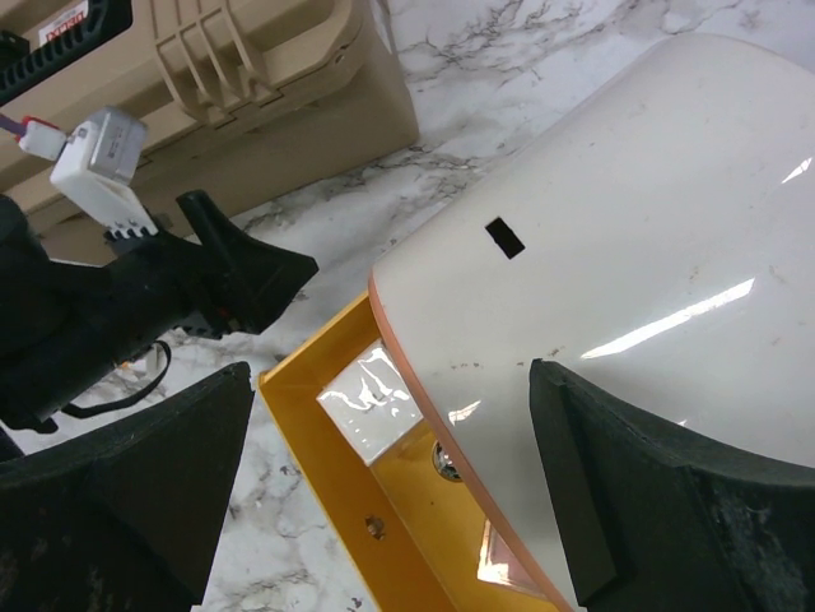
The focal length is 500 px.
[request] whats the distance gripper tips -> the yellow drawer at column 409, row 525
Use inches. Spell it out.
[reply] nine inches
